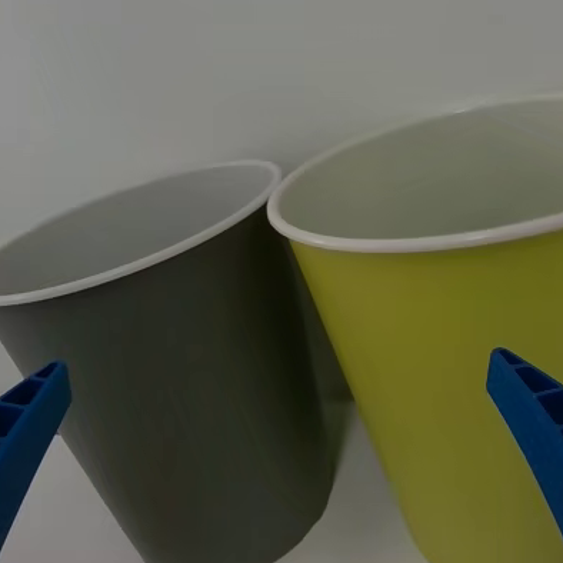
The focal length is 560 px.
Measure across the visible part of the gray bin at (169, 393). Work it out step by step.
Actual span ~ 28.4 cm
Edge pixels: (99, 199), (316, 521)
Span in the image = sqrt((316 - 99)**2 + (521 - 199)**2) = 388 px
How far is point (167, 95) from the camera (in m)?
0.438
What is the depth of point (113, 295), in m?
0.270
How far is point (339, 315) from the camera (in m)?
0.256
